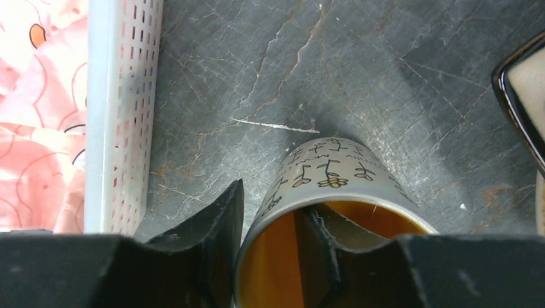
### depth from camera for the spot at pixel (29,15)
18.3 centimetres.

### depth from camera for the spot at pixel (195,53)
21.0 centimetres.

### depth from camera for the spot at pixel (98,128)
12.0 centimetres.

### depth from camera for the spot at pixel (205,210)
10.0 centimetres.

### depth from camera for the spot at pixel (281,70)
20.4 centimetres.

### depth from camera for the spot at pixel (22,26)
18.6 centimetres.

